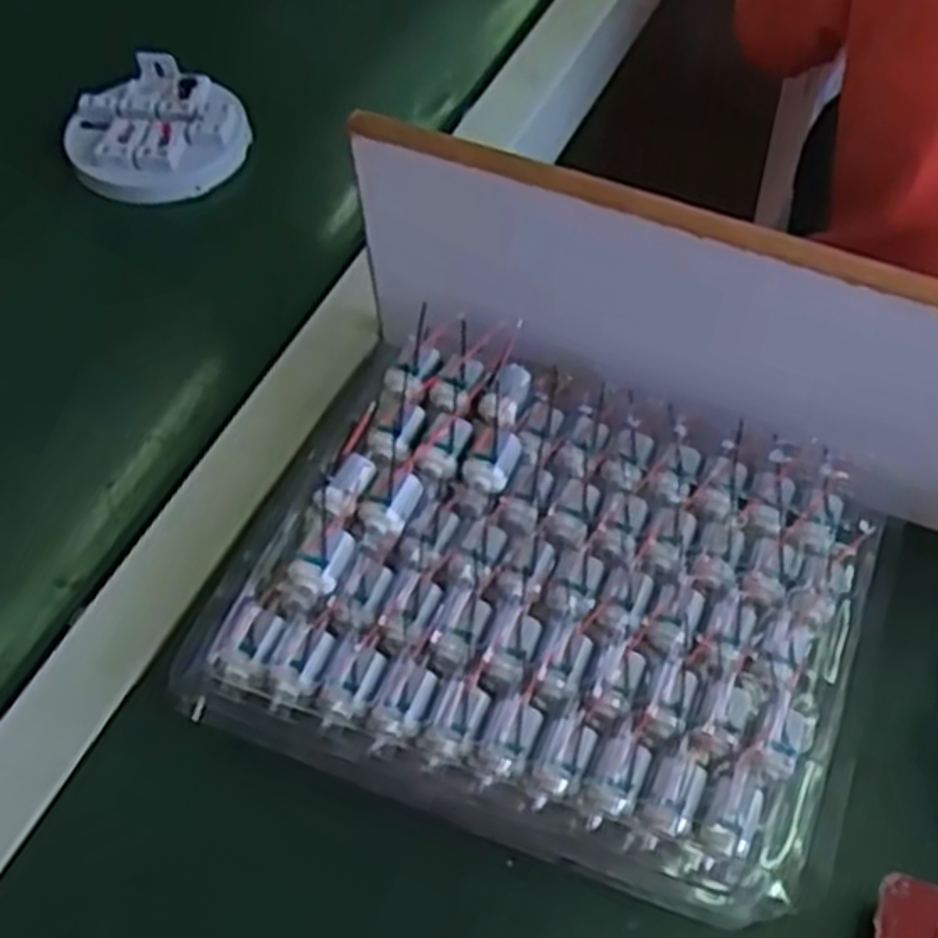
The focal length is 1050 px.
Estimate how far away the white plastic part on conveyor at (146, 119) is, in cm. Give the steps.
Opposite edges: (63, 132), (252, 132)
Real span ~ 11.6 cm
Span in pixels = 252 - 63 = 189 px
Depth = focal length * real span / span in pixels = 1050 * 11.6 / 189 = 64.4 cm
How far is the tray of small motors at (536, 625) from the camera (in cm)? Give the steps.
Opposite edges: (243, 537), (851, 774)
Real span ~ 28.0 cm
Span in pixels = sqrt((851 - 243)**2 + (774 - 537)**2) = 653 px
Depth = focal length * real span / span in pixels = 1050 * 28.0 / 653 = 45.0 cm
